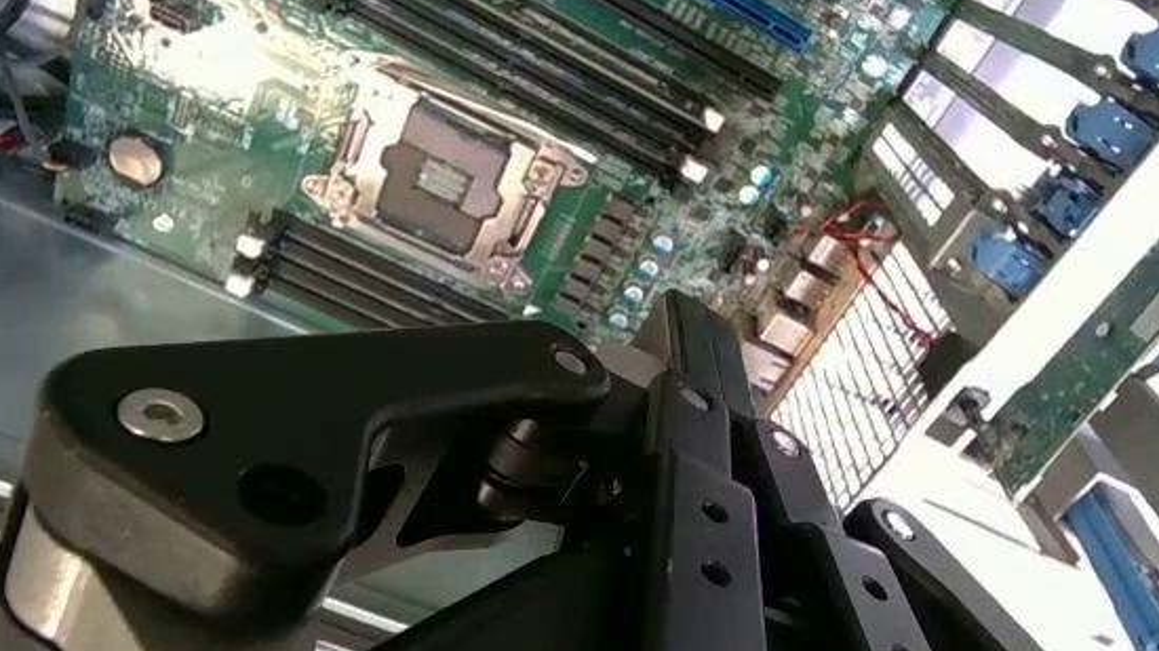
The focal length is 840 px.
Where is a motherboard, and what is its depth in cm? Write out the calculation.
Location: (576, 91)
Opposite edges: (70, 103), (888, 103)
Span in pixels = 888 - 70 = 818 px
Actual span ≈ 32.1 cm
Distance = focal length · actual span / span in pixels = 840 · 32.1 / 818 = 33.0 cm
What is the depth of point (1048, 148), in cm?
22.3
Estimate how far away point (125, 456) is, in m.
0.07
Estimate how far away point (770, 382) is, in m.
0.35
